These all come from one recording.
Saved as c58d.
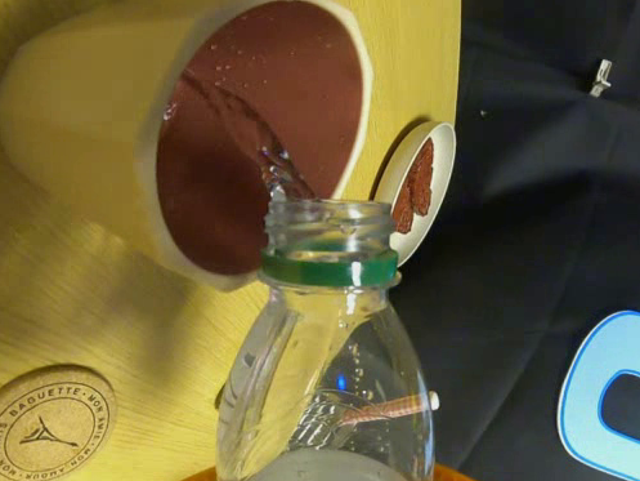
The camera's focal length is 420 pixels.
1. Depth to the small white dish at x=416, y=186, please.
approximately 19.4 inches
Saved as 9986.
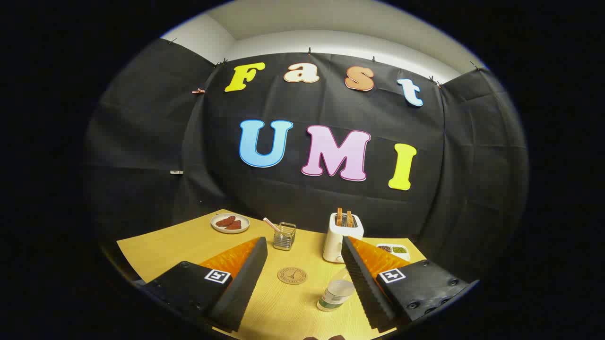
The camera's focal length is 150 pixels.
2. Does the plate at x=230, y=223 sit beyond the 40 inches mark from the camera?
no
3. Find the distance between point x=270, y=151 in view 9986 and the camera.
approximately 33.6 inches
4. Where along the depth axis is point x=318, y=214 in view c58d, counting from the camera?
approximately 3.6 inches
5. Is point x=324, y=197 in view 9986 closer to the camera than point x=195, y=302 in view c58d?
no
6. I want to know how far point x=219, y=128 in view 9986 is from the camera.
approximately 35.3 inches
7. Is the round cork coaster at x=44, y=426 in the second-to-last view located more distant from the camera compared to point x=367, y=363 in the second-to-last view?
yes
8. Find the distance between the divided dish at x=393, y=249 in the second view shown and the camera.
approximately 21.6 inches
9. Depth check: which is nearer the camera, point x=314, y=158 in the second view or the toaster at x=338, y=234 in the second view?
the toaster at x=338, y=234 in the second view
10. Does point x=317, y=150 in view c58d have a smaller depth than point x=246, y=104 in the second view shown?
yes
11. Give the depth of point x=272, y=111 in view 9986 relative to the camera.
approximately 33.6 inches
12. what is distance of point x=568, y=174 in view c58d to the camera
approximately 29.2 inches
